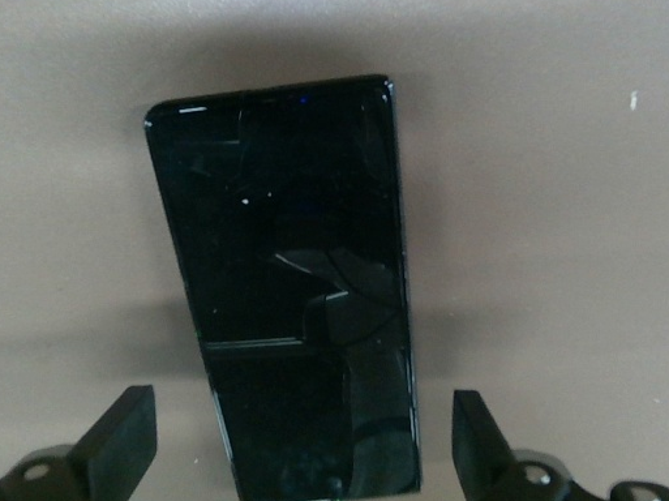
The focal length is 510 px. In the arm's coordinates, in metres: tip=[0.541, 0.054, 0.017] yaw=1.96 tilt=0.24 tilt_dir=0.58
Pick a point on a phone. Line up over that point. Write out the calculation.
Phone: at (279, 179)
Where the gripper would land: (309, 382)
Error right in the image ≈ -0.006 m
Error up in the image ≈ 0.073 m
Image right, in the arm's axes = (cos(yaw), sin(yaw)) = (cos(1.96), sin(1.96)) = (-0.379, 0.925)
Image up, in the arm's axes = (-sin(yaw), cos(yaw)) = (-0.925, -0.379)
Move = error right * image right + error up * image up = -0.006 * (-0.379, 0.925) + 0.073 * (-0.925, -0.379) = (-0.065, -0.033) m
Goal = tip + move = (0.541, 0.054) + (-0.065, -0.033) = (0.476, 0.021) m
Distance to move = sqrt((-0.065)^2 + (-0.033)^2) = 0.073 m
Lined up to begin with (within 0.02 m)? 0.073 >= 0.02, so no
